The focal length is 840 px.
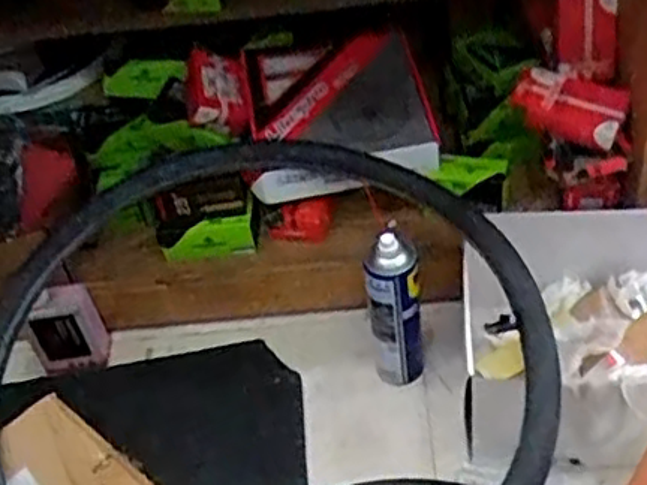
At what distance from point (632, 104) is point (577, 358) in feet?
1.111

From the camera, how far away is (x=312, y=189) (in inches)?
46.46

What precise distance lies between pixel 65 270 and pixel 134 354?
169 millimetres

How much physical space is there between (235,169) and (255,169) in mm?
27

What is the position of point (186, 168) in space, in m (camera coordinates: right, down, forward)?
(-0.186, -0.101, 1.149)

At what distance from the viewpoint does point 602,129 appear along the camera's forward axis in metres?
1.076

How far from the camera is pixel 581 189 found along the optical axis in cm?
114.8

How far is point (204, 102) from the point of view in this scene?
1.244 m

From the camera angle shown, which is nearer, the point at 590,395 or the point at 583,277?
the point at 590,395

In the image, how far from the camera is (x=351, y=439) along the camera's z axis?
43.18 inches

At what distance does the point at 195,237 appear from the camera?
1189 millimetres

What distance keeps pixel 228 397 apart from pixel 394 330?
308mm

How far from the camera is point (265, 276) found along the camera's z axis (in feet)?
4.046

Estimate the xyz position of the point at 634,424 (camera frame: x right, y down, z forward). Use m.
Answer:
(0.341, 0.200, 0.903)

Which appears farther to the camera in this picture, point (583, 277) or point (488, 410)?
point (583, 277)

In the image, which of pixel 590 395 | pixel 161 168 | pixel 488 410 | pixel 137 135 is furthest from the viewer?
pixel 137 135

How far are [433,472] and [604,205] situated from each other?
439 millimetres

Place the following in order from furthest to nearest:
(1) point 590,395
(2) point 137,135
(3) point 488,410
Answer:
(2) point 137,135 → (3) point 488,410 → (1) point 590,395

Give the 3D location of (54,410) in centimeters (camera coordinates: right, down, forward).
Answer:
(-31.2, 19.6, 99.0)

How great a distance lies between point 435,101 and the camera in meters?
1.299

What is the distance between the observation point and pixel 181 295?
3.985ft

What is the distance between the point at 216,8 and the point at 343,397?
0.615m

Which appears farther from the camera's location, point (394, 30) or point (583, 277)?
point (394, 30)
